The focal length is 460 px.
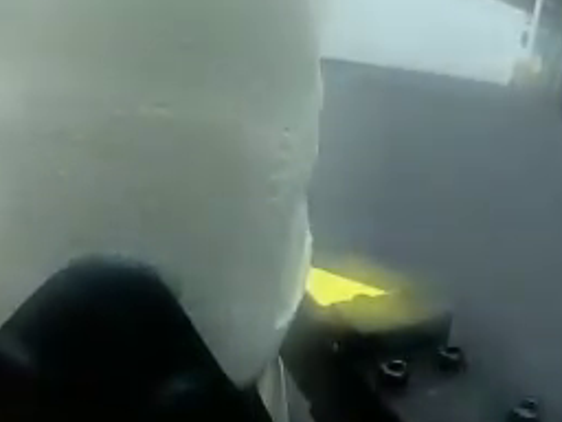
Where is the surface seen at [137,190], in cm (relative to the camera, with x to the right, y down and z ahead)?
(-2.1, -0.3, 6.5)

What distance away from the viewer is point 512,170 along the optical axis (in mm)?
310

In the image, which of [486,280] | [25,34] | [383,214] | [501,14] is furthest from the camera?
[501,14]

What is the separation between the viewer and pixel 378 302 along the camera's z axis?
0.315 ft

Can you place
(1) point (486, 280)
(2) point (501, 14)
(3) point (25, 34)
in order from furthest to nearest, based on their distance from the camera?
(2) point (501, 14) > (1) point (486, 280) > (3) point (25, 34)

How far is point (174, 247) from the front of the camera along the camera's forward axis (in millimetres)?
69

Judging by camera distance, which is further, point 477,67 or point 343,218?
point 477,67

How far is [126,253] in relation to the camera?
6.7 centimetres

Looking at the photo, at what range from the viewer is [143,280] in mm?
67

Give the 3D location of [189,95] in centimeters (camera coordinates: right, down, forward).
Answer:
(-1.3, -1.6, 6.4)

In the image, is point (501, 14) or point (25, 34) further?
point (501, 14)

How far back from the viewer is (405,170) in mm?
274

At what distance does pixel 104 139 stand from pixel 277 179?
1.12 inches

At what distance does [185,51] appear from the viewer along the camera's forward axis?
62 mm

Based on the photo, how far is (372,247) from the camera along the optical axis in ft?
0.658

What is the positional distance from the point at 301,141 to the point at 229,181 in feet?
0.049

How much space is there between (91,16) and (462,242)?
0.674 ft

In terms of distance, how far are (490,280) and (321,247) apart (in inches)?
3.29

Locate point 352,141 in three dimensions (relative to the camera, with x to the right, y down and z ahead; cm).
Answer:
(4.6, -4.1, 29.2)

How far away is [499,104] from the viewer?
45.7 cm

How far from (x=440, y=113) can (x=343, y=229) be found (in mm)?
224

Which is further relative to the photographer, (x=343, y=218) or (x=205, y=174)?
(x=343, y=218)

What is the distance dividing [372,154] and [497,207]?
0.086m
